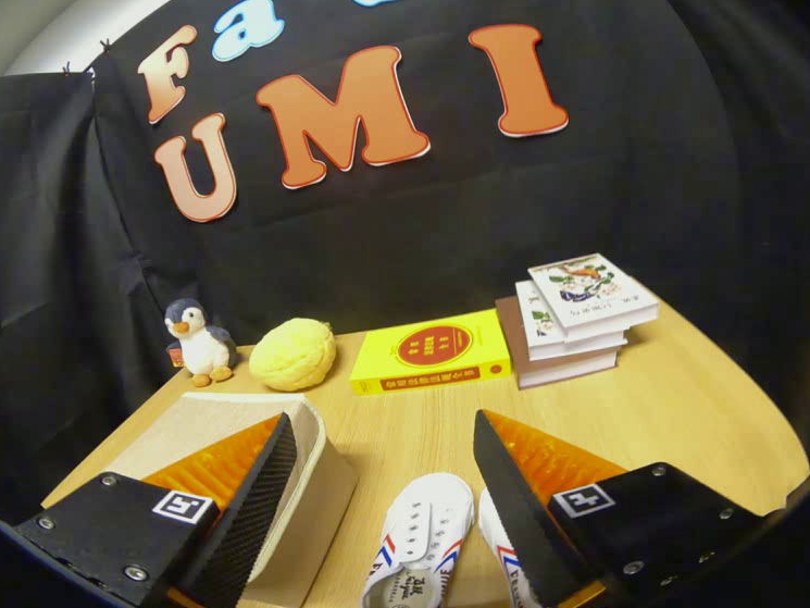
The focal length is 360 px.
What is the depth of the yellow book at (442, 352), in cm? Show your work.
True size ≈ 25.9 cm
Opposite edges: (353, 368), (505, 341)
Apparent size = √((505 - 353)² + (368 - 341)²) = 154 px
Distance from the camera = focal length · true size / apparent size = 360 · 25.9 / 154 = 60.5 cm
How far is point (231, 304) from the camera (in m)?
1.031
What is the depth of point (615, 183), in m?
0.657
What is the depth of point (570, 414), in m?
0.387
